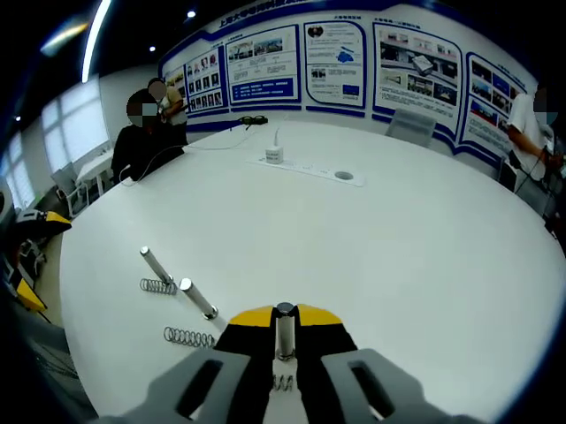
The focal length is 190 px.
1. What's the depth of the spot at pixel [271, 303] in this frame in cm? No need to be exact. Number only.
17
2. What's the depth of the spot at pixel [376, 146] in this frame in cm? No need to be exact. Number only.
59
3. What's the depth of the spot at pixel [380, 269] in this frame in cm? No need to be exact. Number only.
19
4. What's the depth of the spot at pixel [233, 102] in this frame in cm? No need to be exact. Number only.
235
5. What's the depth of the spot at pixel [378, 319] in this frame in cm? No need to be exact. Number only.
15
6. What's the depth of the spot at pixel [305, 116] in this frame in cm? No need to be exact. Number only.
200
